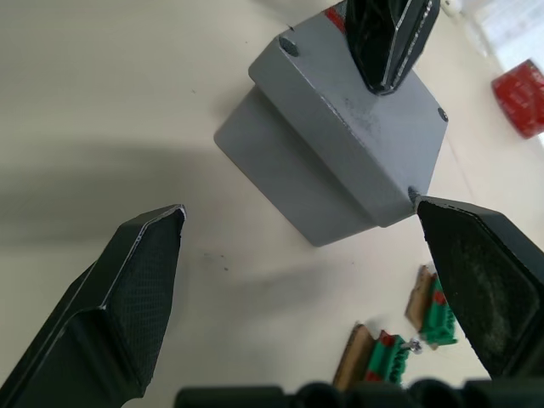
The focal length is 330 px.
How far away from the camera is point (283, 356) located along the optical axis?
129 mm

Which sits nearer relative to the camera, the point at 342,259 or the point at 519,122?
the point at 342,259

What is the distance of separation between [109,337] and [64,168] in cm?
7.0

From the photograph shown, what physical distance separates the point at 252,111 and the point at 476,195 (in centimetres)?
27.2

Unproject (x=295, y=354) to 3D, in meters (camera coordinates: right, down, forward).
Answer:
(0.010, 0.062, 0.132)

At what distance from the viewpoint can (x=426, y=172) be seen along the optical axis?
4.64 inches

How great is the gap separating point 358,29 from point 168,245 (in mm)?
95

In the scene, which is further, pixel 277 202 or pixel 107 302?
pixel 277 202

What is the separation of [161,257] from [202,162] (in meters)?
0.065

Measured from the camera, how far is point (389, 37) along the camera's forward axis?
109 millimetres

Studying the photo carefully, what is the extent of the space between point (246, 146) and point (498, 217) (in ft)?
0.292

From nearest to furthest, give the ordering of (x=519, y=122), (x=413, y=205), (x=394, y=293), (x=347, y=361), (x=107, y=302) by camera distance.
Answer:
(x=107, y=302) → (x=413, y=205) → (x=347, y=361) → (x=394, y=293) → (x=519, y=122)

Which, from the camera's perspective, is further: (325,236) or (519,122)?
(519,122)

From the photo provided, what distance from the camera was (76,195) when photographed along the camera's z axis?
107 millimetres

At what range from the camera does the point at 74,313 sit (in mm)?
57

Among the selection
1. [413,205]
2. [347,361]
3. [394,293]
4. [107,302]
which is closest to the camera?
[107,302]

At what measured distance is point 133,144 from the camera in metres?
0.124

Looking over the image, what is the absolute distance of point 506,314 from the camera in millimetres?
65

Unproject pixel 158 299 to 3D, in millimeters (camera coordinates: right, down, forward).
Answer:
(-27, 24, 79)

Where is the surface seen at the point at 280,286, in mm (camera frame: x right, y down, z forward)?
(4, 36, 140)

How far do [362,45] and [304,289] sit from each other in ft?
0.327

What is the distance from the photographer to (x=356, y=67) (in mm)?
115

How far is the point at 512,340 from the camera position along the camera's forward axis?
0.209ft
